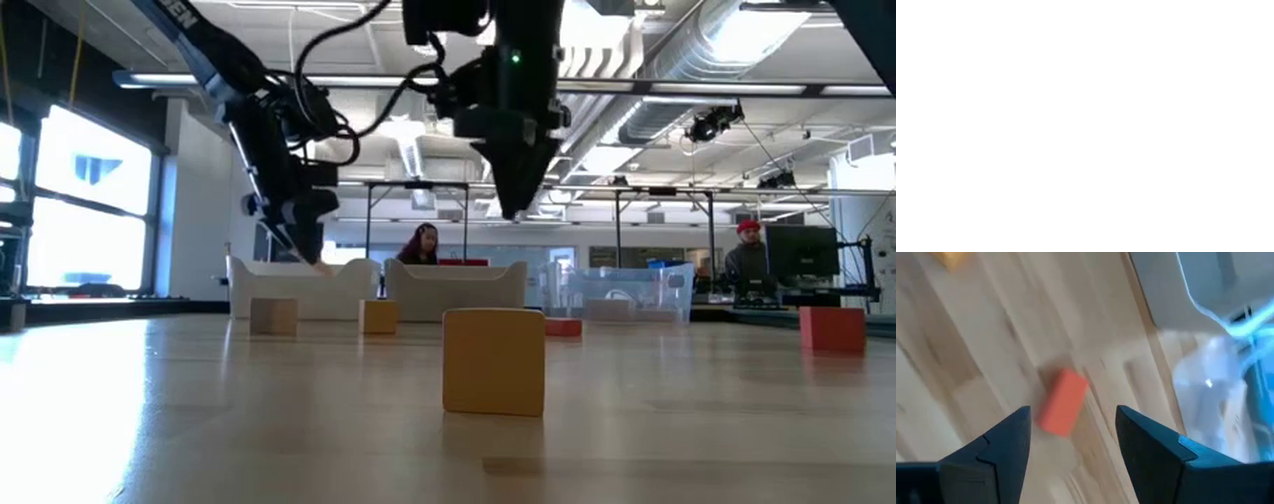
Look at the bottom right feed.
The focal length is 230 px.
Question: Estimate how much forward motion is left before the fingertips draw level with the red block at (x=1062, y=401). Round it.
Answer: Roughly 10 centimeters.

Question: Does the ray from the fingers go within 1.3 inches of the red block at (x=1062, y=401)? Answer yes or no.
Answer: No.

